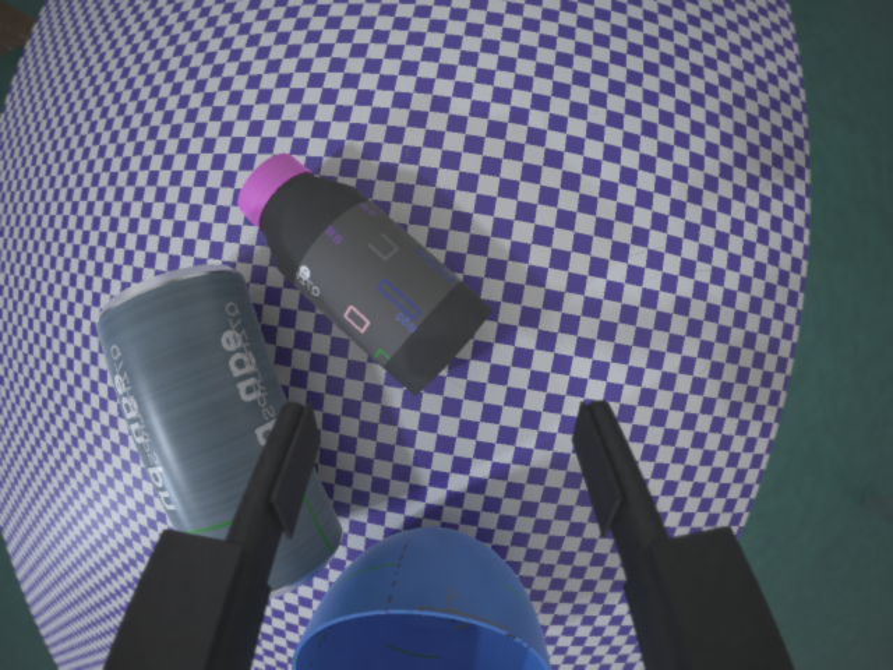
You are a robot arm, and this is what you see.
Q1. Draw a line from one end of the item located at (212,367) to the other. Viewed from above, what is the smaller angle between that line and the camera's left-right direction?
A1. 71 deg

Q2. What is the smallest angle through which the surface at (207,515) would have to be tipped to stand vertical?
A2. 79 deg

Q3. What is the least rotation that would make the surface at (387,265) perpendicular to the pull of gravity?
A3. 25 deg

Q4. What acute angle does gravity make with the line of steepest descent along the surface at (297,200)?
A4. 62 deg

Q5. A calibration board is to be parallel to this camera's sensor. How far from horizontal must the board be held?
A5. 6 deg

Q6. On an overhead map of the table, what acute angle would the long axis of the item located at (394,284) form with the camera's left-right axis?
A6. 42 deg

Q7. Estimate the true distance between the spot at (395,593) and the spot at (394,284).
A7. 4 inches

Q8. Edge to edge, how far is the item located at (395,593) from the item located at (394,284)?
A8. 2 inches

